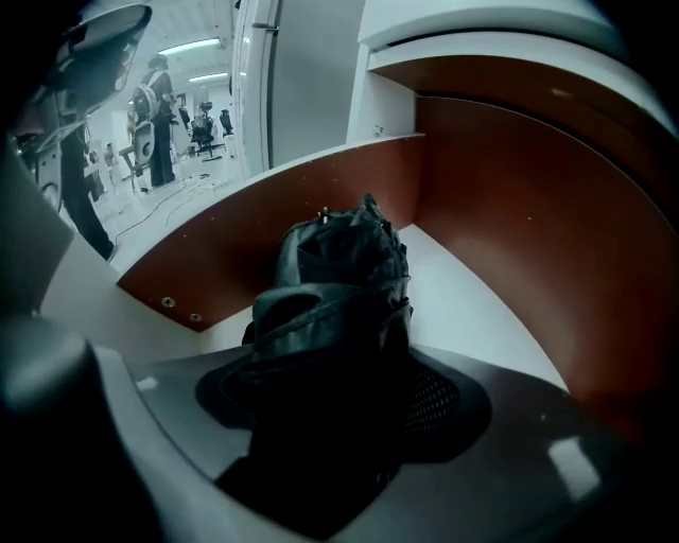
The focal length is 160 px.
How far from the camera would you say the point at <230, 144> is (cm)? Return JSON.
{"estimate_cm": 197.7}
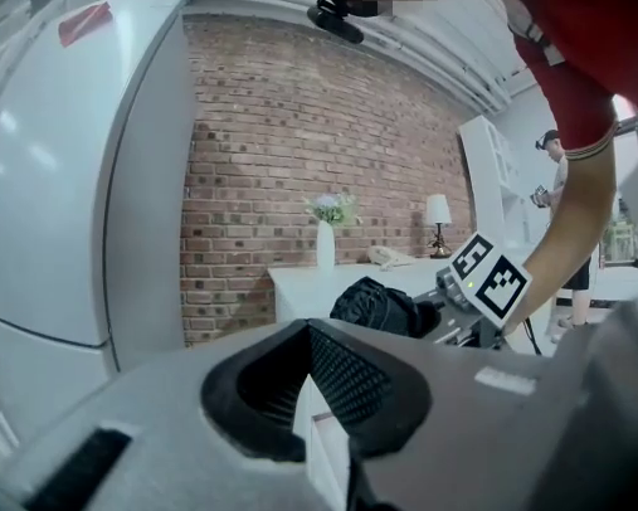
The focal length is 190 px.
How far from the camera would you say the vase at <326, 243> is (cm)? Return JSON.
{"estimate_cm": 75.6}
